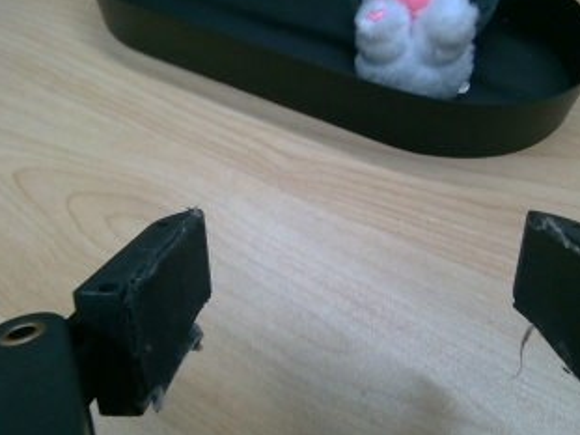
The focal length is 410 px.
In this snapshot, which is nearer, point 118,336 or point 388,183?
point 118,336

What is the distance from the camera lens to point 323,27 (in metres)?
0.248

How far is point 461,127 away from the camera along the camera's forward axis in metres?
0.165

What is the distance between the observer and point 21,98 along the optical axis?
0.213 meters

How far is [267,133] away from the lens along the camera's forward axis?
0.628 ft

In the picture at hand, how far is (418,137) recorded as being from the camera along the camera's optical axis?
0.174 m

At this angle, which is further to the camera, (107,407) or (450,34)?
(450,34)

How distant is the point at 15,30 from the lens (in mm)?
253

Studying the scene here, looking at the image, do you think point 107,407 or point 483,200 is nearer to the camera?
point 107,407

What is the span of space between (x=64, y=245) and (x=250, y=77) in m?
0.111

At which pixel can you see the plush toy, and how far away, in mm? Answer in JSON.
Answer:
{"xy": [414, 45], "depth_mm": 164}

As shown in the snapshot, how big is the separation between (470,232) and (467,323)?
39 mm

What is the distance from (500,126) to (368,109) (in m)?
0.057

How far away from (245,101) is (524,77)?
0.153m

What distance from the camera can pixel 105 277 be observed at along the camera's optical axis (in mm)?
70

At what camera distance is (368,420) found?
0.114m

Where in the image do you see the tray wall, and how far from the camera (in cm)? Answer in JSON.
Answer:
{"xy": [455, 135], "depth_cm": 16.8}

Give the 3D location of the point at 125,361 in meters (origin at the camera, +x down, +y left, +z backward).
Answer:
(0.023, 0.026, -0.069)

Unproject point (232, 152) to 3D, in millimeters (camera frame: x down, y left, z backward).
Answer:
(-29, 25, -184)
